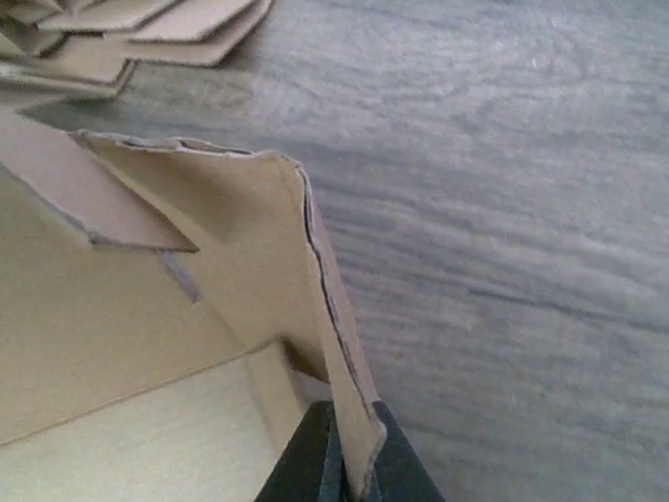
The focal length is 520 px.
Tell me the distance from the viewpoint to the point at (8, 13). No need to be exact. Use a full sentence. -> The distance from the camera to the point at (8, 13) comes out to 27 cm.
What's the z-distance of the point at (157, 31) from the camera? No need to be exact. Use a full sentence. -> From the look of it, the point at (157, 31) is 24 cm from the camera.
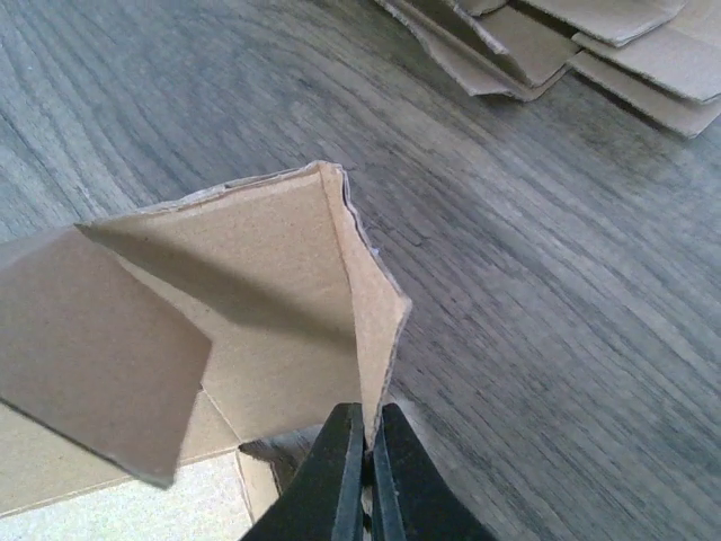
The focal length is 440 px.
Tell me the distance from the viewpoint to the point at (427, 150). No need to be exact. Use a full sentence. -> The distance from the camera to the point at (427, 150) comes out to 19 cm.
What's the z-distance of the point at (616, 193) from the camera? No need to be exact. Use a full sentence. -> From the look of it, the point at (616, 193) is 18 cm from the camera.
